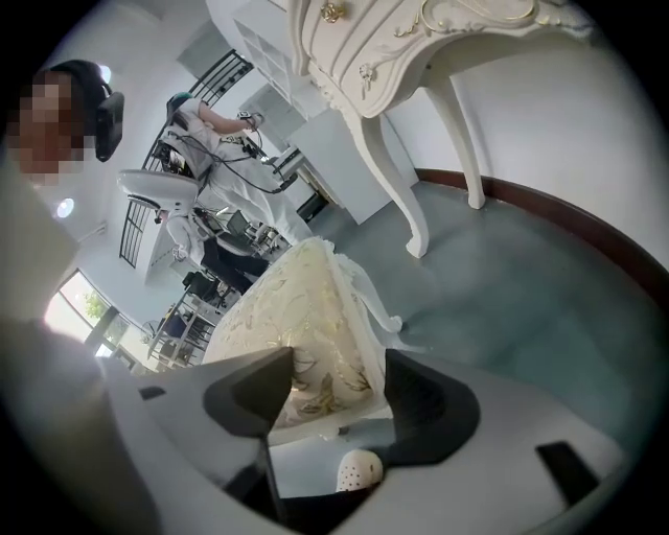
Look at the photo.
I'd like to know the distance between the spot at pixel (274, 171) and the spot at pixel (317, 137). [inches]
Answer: Estimated: 13.4 in.
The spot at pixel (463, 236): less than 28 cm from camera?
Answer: No
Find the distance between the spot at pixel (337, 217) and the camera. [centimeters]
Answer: The camera is 158.8 cm from the spot at pixel (337, 217).
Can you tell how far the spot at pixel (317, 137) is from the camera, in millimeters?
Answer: Somewhere near 783 mm.
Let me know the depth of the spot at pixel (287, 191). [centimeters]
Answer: Around 210.1 cm.
